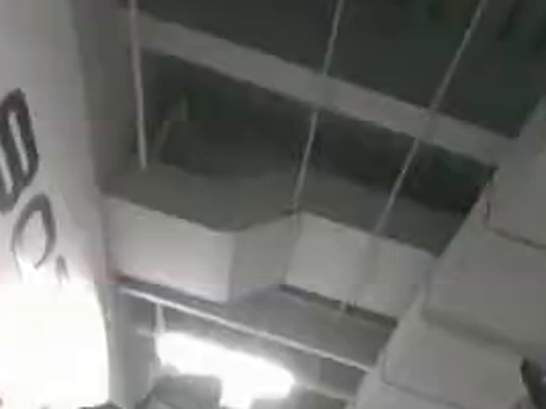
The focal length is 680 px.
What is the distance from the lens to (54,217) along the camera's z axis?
4397 millimetres

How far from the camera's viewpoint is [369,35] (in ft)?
12.396

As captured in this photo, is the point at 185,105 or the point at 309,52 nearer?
the point at 309,52

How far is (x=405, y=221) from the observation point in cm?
495.3

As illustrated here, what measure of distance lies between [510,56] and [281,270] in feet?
9.188

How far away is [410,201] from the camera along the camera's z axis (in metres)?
5.038

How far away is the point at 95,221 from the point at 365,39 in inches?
99.36

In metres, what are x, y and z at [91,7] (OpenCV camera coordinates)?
(-0.969, -1.063, 3.794)

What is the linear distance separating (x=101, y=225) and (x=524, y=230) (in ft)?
11.186

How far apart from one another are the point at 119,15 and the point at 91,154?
94.9 cm

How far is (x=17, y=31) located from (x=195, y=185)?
2.147 metres

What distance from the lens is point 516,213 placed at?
116.09 inches

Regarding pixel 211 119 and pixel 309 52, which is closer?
pixel 309 52

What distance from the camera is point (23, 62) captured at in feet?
10.910

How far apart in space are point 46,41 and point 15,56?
26.8 cm

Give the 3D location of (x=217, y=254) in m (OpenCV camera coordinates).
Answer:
(-0.401, 0.378, 5.185)

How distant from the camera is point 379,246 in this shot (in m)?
4.985

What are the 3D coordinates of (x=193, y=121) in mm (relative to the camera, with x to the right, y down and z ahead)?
(-605, -644, 5401)

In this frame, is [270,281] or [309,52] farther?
[270,281]

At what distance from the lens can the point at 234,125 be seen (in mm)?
5249

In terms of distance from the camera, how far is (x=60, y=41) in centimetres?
359.3
